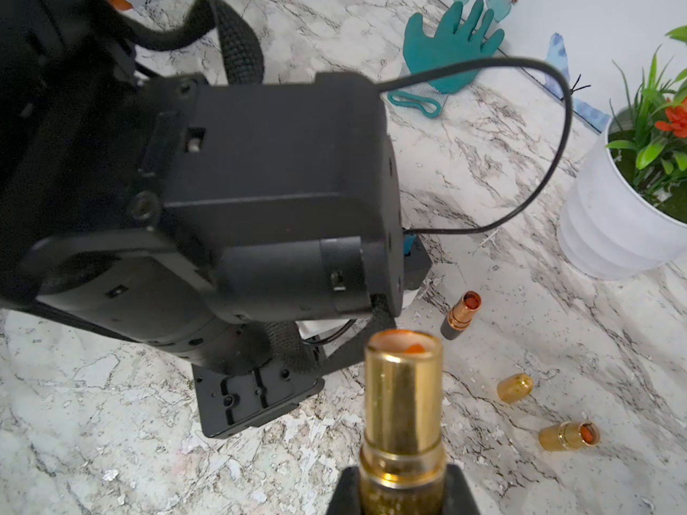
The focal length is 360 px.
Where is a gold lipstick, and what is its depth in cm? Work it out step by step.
Position in the image: (401, 448)
Edge pixels: (360, 468), (445, 468)
Size in pixels = 445 - 360 = 85 px
Real size ≈ 1.8 cm
Distance = focal length * real size / size in pixels = 360 * 1.8 / 85 = 7.6 cm
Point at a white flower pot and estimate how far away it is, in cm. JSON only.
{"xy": [619, 237], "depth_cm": 30.6}
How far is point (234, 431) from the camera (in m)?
0.184
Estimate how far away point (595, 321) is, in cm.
35.5
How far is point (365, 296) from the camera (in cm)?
10.6
